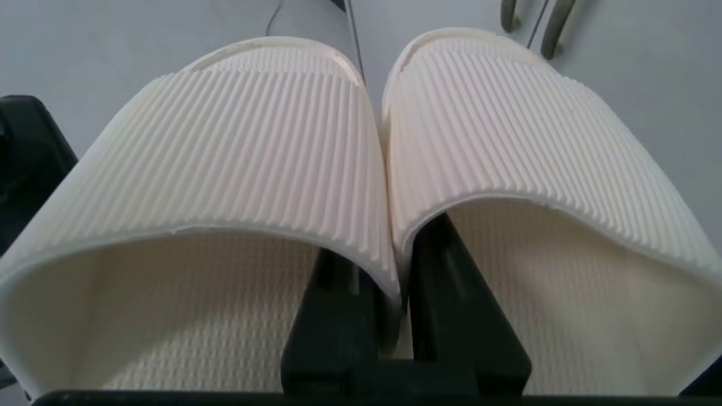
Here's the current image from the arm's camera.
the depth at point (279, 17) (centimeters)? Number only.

124.1

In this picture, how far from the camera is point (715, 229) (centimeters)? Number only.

29.6

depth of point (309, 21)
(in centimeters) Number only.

121.5

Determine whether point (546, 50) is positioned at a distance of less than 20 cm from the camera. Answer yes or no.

no

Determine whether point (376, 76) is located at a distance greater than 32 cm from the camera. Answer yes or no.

yes

